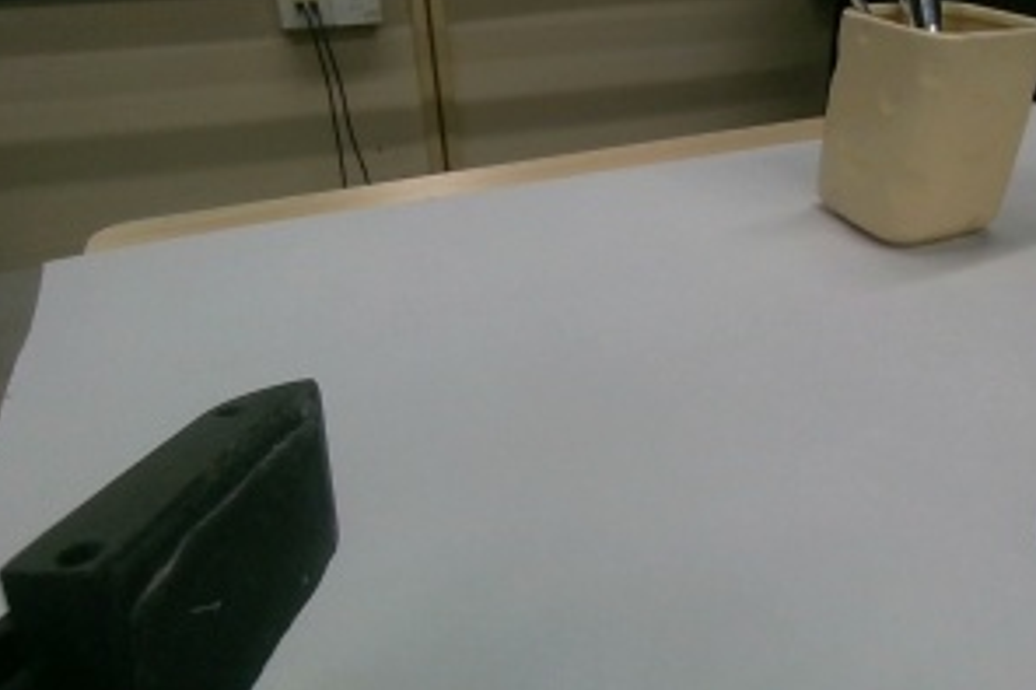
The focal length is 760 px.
How far back from the lens is the cup?
[A] 36.3 cm [B] 18.5 cm
-> A
I'd like to know the width of the cup.
[A] 4.9 cm [B] 9.8 cm
-> B
